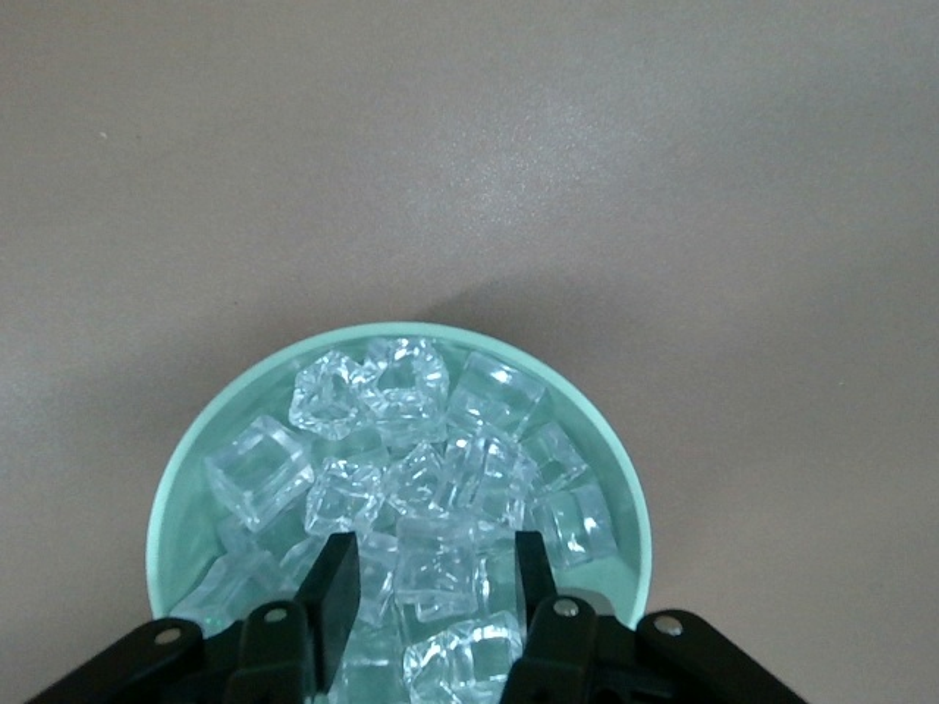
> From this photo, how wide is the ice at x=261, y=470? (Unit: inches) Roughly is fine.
I'd say 1 inch.
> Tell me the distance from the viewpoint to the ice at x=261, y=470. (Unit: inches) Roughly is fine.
7 inches from the camera.
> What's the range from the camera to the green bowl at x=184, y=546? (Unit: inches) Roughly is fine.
Close to 6 inches.
